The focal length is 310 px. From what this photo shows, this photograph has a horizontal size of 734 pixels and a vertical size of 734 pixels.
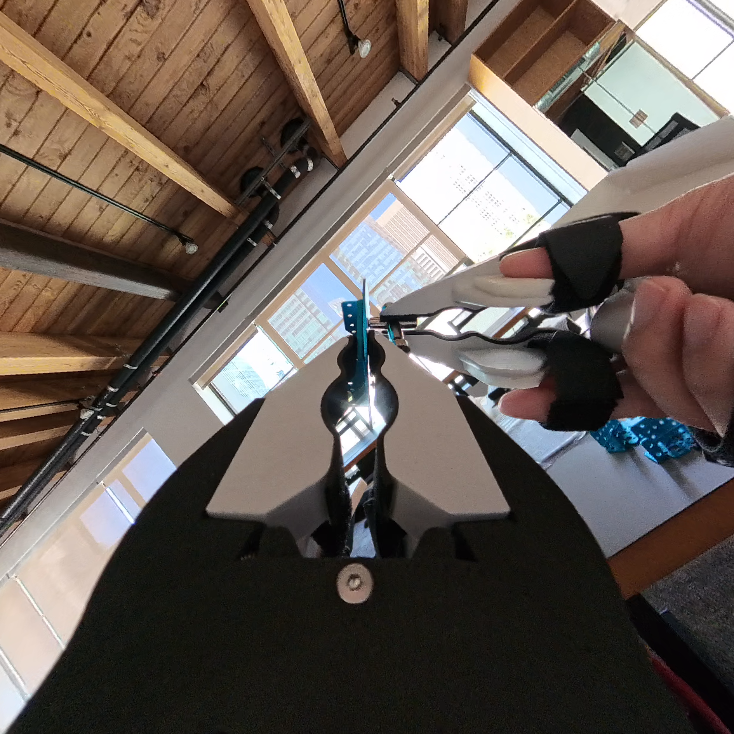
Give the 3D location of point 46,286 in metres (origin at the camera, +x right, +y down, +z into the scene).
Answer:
(-2.697, -0.679, 2.600)

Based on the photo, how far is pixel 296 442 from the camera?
0.080 metres

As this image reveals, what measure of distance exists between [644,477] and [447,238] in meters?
3.930

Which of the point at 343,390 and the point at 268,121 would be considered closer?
the point at 343,390

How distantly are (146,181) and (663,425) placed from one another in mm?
3406

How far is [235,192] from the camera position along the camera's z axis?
3232mm

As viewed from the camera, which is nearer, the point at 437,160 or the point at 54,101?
the point at 54,101

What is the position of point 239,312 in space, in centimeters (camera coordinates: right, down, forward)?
(-165.2, -70.6, 401.1)

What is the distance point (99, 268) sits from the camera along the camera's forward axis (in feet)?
8.077

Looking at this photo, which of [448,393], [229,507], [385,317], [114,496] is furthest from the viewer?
[114,496]

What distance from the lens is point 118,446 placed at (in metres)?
4.425

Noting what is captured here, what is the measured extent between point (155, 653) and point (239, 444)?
1.65 inches

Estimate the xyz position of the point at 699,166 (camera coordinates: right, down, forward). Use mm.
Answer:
(672, -406, 636)

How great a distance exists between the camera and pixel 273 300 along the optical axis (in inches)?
155.17

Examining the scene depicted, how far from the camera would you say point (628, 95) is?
2.943 m

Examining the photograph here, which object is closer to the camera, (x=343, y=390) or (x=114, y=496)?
(x=343, y=390)

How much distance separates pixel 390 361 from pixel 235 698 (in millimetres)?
88

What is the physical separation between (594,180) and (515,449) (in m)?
4.121

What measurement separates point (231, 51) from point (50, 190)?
1.598 meters

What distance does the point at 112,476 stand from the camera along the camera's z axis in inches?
180.50

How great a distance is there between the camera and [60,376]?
3520mm

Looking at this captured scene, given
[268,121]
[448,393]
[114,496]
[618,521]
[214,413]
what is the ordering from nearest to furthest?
[448,393], [618,521], [268,121], [214,413], [114,496]

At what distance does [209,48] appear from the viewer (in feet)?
6.982
